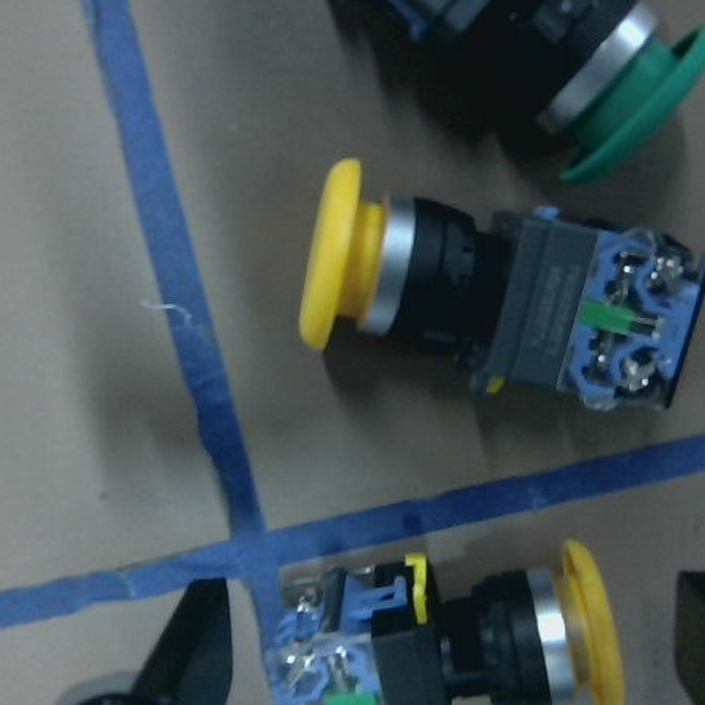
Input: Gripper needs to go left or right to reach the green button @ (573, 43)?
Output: Right
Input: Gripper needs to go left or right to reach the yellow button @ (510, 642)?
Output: Right
